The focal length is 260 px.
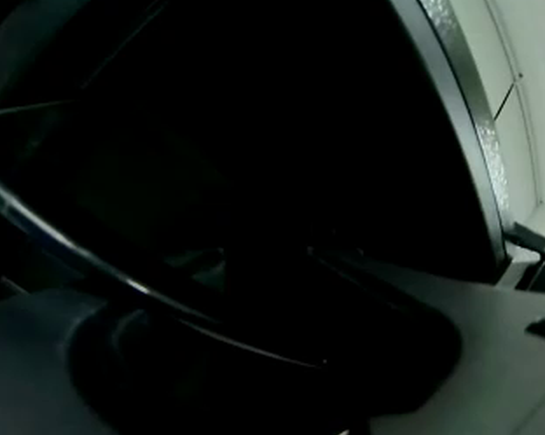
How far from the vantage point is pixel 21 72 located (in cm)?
4.2

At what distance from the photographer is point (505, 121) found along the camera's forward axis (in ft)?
4.713

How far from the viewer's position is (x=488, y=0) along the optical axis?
95.3 centimetres

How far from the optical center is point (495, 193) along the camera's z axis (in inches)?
5.78

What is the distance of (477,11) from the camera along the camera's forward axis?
978 millimetres

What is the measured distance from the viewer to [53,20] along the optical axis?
0.039 m

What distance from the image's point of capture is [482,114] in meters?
0.108

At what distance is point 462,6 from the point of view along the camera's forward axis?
0.929 metres
